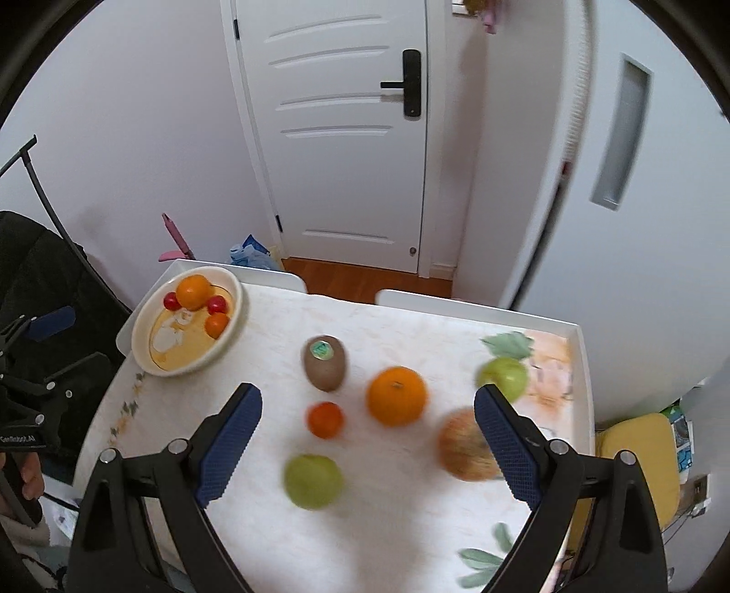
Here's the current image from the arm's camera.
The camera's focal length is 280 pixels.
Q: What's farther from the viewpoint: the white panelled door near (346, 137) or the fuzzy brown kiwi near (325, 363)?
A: the white panelled door
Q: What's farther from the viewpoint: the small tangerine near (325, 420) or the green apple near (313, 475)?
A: the small tangerine
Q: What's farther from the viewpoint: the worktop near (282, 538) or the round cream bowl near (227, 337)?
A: the round cream bowl
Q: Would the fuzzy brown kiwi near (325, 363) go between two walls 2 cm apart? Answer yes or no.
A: no
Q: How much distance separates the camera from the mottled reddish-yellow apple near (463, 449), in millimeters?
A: 193 mm
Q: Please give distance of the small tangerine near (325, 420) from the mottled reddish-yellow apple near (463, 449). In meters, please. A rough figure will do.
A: 0.13 m
